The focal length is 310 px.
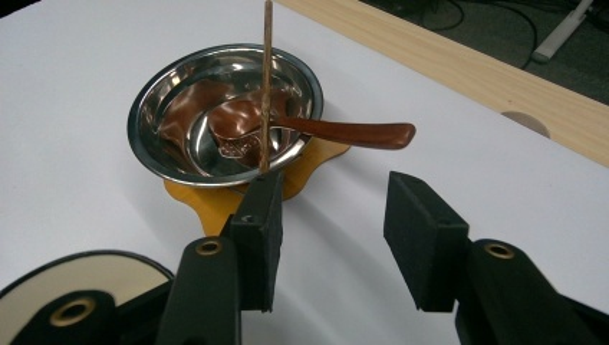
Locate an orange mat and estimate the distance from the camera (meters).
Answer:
[208,206], 0.231 meters

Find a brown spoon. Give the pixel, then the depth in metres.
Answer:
[345,130], 0.179 metres

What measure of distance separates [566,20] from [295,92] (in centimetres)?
185.3

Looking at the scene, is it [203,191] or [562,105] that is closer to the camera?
[203,191]

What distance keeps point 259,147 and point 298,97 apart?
50 millimetres

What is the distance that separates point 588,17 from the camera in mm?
1516

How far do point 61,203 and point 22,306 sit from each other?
15.4 cm

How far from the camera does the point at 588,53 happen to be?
4.532 ft

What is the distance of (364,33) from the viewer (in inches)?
15.08

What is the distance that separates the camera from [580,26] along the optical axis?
1.489 meters

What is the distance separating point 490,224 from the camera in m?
0.219

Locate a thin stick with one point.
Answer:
(265, 79)

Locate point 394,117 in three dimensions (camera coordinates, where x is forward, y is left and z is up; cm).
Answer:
(27.8, -8.0, 4.9)

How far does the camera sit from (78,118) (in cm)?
28.9

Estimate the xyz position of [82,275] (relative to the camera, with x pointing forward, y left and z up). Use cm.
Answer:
(12.2, 8.7, -4.0)

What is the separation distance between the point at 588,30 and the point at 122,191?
204.0 cm

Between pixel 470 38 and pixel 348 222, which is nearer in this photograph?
pixel 348 222

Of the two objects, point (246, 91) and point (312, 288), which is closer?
point (312, 288)

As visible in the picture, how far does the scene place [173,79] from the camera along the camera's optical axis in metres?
0.246

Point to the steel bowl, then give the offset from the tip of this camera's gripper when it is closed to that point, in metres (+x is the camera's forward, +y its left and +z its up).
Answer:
(197, 145), offset (0.144, 0.096, 0.028)

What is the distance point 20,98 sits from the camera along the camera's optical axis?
1.007 ft
